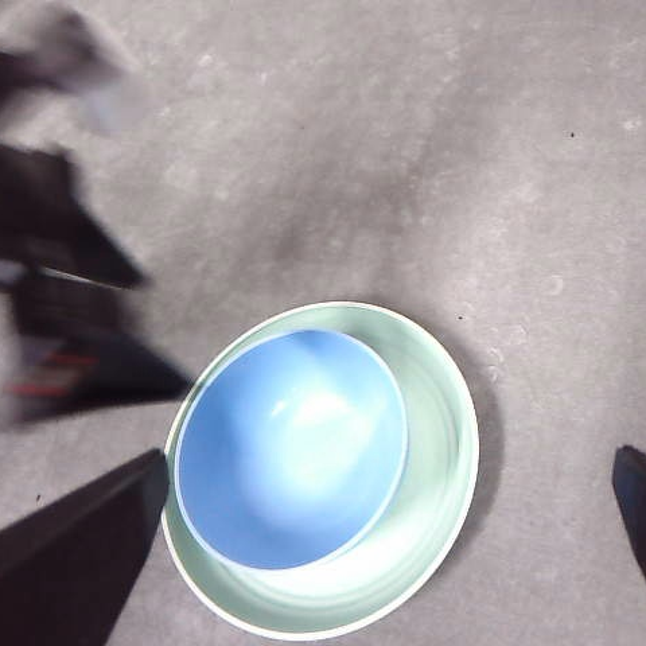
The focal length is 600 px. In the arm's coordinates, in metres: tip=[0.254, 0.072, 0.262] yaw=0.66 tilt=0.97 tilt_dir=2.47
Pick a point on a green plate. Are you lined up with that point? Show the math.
Green plate: pixel (318, 599)
Where the gripper would land if lowered vertically: (534, 612)
Offset right in the picture ~ -0.121 m
Offset up in the picture ~ 0.009 m
Picture right, in the arm's axes = (cos(yaw), sin(yaw)) = (cos(0.66), sin(0.66)) = (0.790, 0.613)
Picture up, in the arm's axes = (-sin(yaw), cos(yaw)) = (-0.613, 0.790)
Move = offset right * picture right + offset up * picture up = -0.121 * (0.790, 0.613) + 0.009 * (-0.613, 0.790) = (-0.101, -0.067) m
Goal = tip + move = (0.254, 0.072) + (-0.101, -0.067) = (0.153, 0.005) m
Distance to move = sqrt((-0.101)**2 + (-0.067)**2) = 0.121 m
Lined up (within 0.02 m)? 0.121 >= 0.02, so no
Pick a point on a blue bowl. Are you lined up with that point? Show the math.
Blue bowl: pixel (291, 451)
Where the gripper would land if lowered vertically: (534, 612)
Offset right in the picture ~ -0.143 m
Offset up in the picture ~ 0.096 m
Picture right, in the arm's axes = (cos(yaw), sin(yaw)) = (cos(0.66), sin(0.66)) = (0.790, 0.613)
Picture up, in the arm's axes = (-sin(yaw), cos(yaw)) = (-0.613, 0.790)
Move = offset right * picture right + offset up * picture up = -0.143 * (0.790, 0.613) + 0.096 * (-0.613, 0.790) = (-0.172, -0.012) m
Goal = tip + move = (0.254, 0.072) + (-0.172, -0.012) = (0.082, 0.060) m
Distance to move = sqrt((-0.172)**2 + (-0.012)**2) = 0.172 m
Lined up (within 0.02 m)? 0.172 >= 0.02, so no
